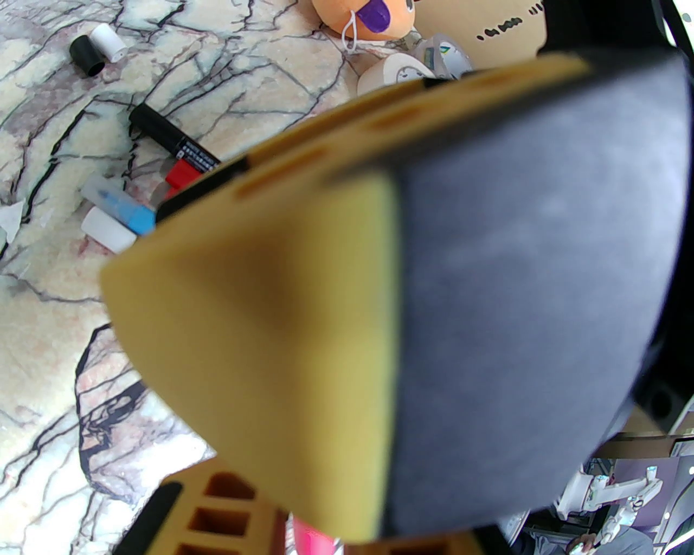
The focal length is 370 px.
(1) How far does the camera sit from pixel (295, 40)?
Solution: 10.8 inches
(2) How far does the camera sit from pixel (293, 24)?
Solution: 10.9 inches
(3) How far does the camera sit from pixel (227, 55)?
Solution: 9.3 inches
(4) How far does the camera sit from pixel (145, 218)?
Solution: 7.2 inches
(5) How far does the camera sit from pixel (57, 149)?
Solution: 6.4 inches
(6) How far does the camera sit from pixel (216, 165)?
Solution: 8.1 inches
